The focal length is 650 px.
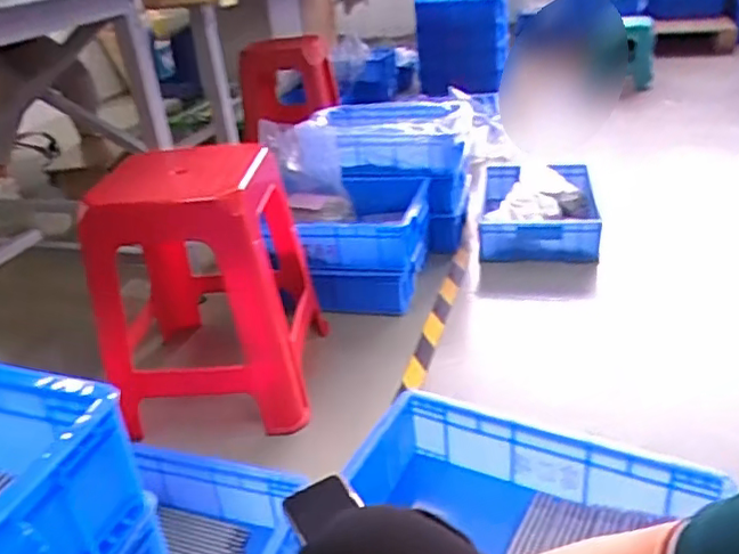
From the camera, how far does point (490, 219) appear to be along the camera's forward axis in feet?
5.187

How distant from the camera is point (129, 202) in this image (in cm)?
95.5

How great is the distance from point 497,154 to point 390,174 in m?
0.714

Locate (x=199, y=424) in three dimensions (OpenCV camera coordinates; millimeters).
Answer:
(-309, 268, 1191)

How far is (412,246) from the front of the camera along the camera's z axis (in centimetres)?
145.3

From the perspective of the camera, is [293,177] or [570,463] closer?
[570,463]

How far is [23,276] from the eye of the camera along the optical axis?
1.572m

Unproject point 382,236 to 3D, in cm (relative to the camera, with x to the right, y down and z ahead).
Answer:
(2.8, -8.5, 136.6)

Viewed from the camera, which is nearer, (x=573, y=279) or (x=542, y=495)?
(x=542, y=495)

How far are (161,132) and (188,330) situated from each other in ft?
1.443

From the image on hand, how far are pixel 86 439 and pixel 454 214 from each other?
4.169 ft

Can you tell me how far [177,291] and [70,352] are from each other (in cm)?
60.4

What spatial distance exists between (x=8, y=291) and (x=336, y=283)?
0.830 metres

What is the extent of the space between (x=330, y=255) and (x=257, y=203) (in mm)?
268

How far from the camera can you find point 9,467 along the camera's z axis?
0.516 meters

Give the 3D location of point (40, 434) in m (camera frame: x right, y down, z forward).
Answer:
(-0.239, 0.115, 0.478)

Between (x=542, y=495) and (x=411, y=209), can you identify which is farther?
(x=411, y=209)

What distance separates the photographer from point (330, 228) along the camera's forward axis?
1357mm

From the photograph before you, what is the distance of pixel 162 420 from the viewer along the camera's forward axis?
117.3 cm

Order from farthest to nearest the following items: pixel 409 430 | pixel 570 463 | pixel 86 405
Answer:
pixel 409 430
pixel 570 463
pixel 86 405

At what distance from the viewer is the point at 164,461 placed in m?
0.967

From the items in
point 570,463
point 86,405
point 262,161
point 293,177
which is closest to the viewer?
point 86,405

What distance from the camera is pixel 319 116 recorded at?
5.536 feet
